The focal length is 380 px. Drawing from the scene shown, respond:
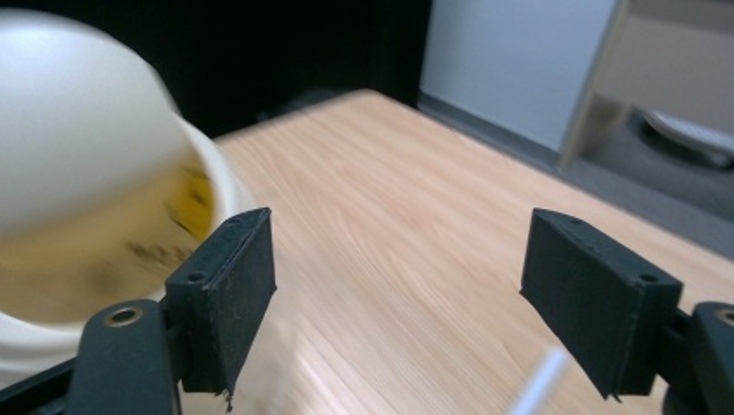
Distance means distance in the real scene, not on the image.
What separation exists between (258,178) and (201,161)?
27.3 centimetres

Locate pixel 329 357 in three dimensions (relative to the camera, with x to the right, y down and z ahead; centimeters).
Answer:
(-2.7, 11.2, 27.9)

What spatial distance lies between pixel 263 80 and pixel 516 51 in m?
1.009

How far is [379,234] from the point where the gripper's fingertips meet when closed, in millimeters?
268

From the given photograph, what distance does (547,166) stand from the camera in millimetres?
1539

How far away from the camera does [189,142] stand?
0.180 m

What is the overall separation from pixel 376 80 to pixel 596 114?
0.892m

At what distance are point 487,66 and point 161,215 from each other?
5.436 feet

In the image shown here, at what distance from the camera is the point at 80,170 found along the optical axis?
14.1 cm

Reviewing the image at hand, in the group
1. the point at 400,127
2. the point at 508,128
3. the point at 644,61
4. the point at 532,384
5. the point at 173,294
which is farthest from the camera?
the point at 508,128

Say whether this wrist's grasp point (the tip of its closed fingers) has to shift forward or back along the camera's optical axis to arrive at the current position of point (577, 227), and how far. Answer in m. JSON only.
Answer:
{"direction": "back", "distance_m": 0.027}

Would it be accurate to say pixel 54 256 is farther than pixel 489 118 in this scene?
No

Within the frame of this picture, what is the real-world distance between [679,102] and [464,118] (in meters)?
0.806

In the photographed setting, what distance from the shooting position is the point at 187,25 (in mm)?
1217

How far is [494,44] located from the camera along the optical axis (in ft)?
5.019

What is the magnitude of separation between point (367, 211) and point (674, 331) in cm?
34.6

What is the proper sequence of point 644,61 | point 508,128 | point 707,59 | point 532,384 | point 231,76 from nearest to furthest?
point 532,384 → point 707,59 → point 644,61 → point 231,76 → point 508,128

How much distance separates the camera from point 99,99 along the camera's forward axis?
14.3 centimetres

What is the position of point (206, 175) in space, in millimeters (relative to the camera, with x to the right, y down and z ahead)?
(-78, -15, 184)

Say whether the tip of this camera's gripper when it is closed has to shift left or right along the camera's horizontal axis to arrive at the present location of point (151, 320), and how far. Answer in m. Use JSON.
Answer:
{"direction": "left", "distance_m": 0.043}

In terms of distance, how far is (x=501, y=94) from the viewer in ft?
5.272

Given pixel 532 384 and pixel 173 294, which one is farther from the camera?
pixel 532 384

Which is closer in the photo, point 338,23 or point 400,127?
point 400,127

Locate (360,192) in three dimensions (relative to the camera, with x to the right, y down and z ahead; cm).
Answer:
(-0.6, -1.6, 43.1)

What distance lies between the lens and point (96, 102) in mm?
143

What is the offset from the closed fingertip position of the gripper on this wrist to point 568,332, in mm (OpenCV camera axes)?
(36, 21, -30)

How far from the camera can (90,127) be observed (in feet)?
0.465
